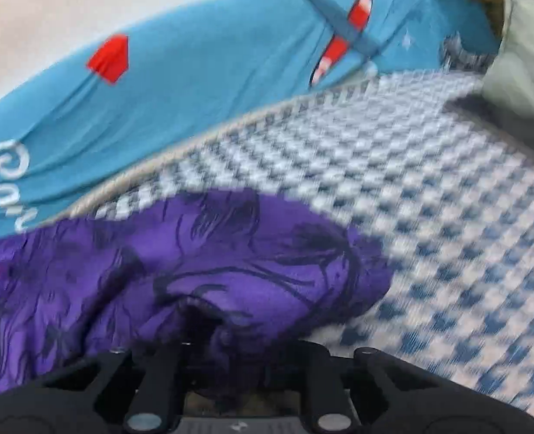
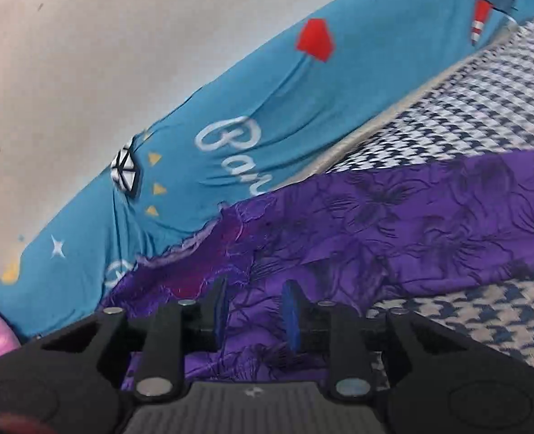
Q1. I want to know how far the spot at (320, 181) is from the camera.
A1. roughly 38.7 cm

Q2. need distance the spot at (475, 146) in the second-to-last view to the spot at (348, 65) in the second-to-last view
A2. roughly 22.2 cm

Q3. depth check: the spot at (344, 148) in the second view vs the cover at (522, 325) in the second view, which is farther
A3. the spot at (344, 148) in the second view

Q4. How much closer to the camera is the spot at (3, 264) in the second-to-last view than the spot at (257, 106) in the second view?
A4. 17.4 cm

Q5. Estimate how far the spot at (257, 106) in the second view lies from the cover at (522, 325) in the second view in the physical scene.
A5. roughly 38.4 cm

